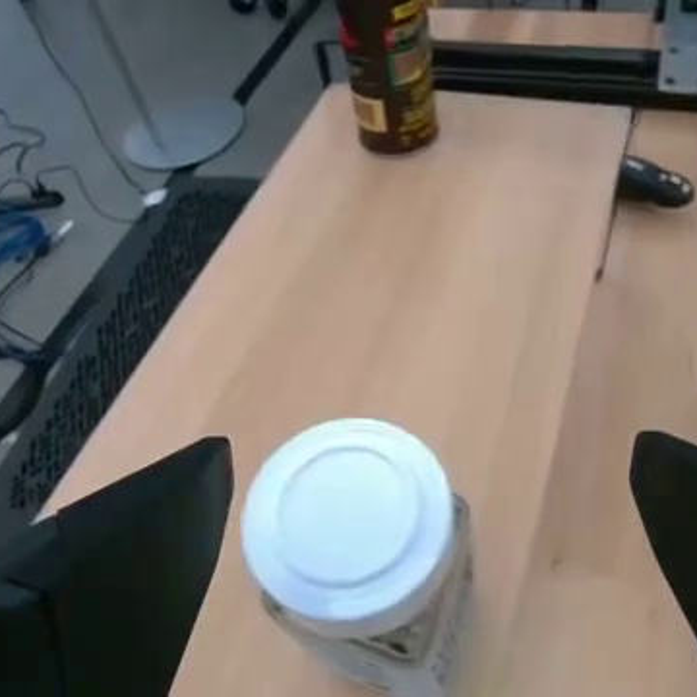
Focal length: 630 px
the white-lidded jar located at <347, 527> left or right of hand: left
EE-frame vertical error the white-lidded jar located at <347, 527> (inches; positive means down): 1
